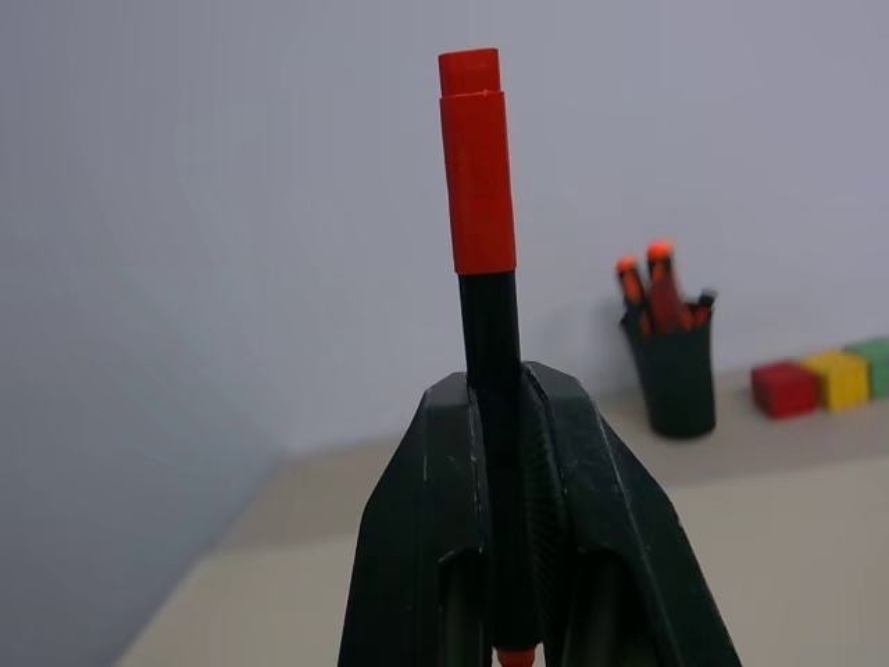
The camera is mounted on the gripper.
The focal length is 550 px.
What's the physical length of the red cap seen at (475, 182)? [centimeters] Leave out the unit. 3.4
